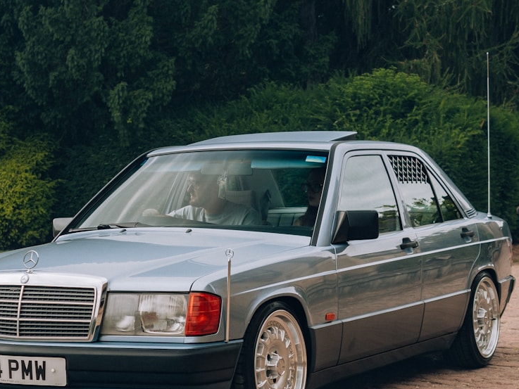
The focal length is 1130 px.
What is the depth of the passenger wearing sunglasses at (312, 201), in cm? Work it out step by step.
Endpoints: (319, 168), (304, 227)
True size ≈ 36.8 cm
Size in the image = √((319 - 304)² + (227 - 168)²) = 61 px
Distance = focal length × true size / size in the image = 1130 × 36.8 / 61 = 681.7 cm
